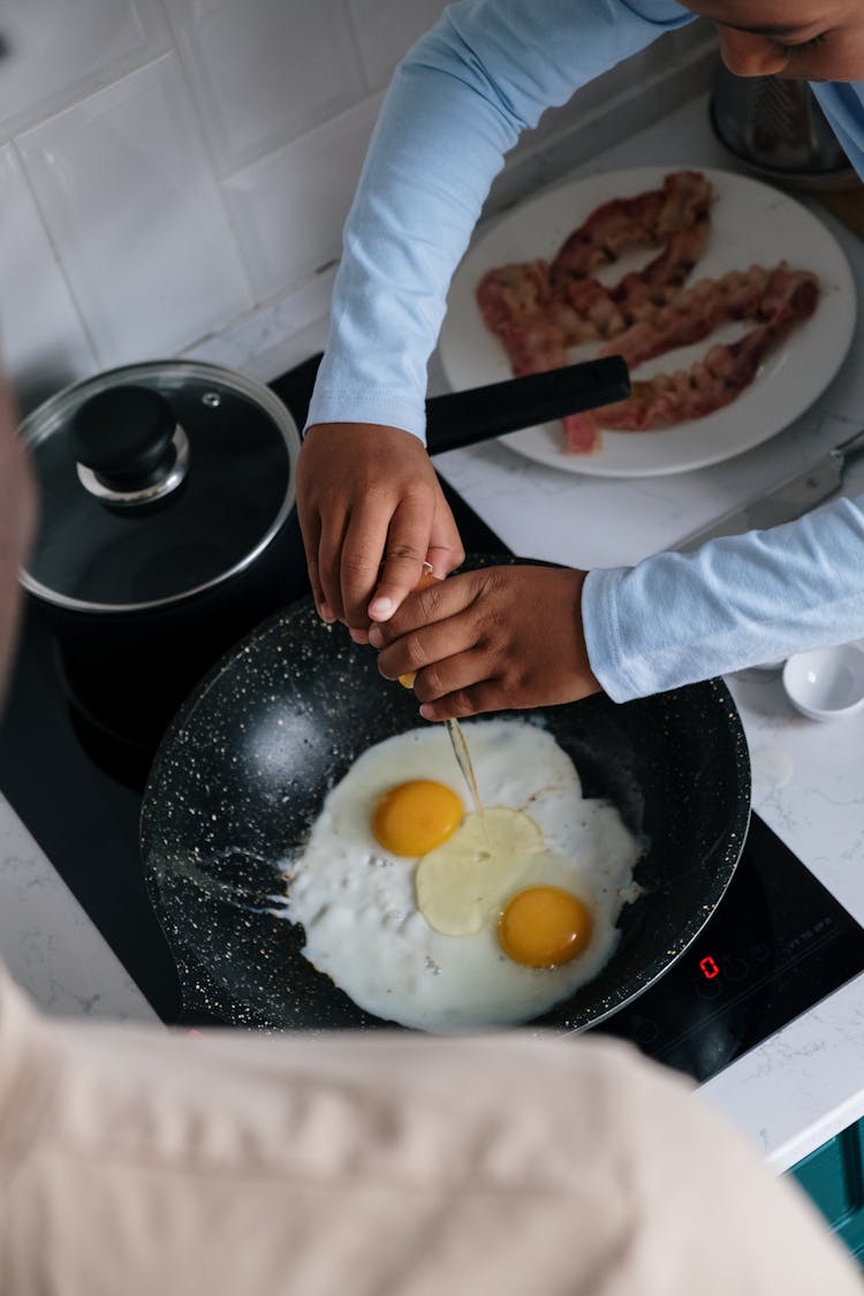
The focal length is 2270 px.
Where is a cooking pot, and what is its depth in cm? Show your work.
Position in the image: (197, 518)
Edges: (31, 597), (616, 358)
Span in pixels = sqrt((616 - 31)**2 + (597 - 358)**2) = 632 px
Real span ~ 32.1 cm
Depth = focal length * real span / span in pixels = 2270 * 32.1 / 632 = 115.3 cm
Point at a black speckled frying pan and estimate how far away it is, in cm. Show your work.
Position in the image: (312, 744)
Edges: (142, 821), (748, 811)
Span in pixels = sqrt((748 - 142)**2 + (821 - 811)**2) = 606 px
Real span ~ 29.3 cm
Depth = focal length * real span / span in pixels = 2270 * 29.3 / 606 = 109.8 cm
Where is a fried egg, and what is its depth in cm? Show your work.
Position in the image: (461, 880)
Edges: (285, 914), (637, 843)
Span in pixels = sqrt((637 - 285)**2 + (914 - 843)**2) = 359 px
Real span ~ 17.2 cm
Depth = focal length * real span / span in pixels = 2270 * 17.2 / 359 = 108.8 cm
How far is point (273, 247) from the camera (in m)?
1.303
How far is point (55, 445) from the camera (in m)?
1.191
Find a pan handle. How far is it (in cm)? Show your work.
Position in the image: (491, 400)
Edges: (292, 410), (628, 394)
Span in pixels = sqrt((628 - 292)**2 + (410 - 394)**2) = 336 px
Real span ~ 16.9 cm
Depth = focal length * real span / span in pixels = 2270 * 16.9 / 336 = 114.2 cm
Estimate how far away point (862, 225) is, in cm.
129.4
